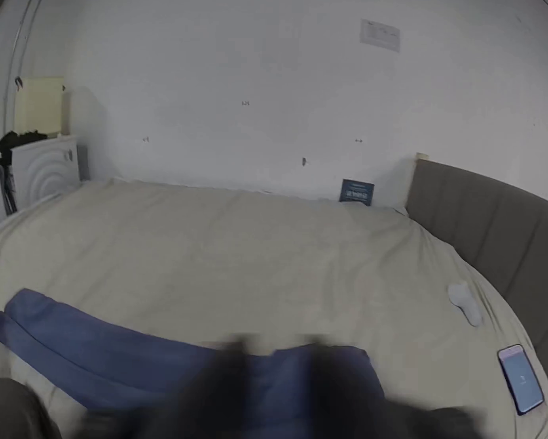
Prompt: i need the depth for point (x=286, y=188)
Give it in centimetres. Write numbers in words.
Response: One hundred twenty-two centimetres.

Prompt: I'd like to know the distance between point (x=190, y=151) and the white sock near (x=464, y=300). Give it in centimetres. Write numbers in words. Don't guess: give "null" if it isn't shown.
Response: One hundred thirty-eight centimetres.

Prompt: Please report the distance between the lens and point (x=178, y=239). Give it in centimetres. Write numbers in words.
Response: Fifty-seven centimetres.

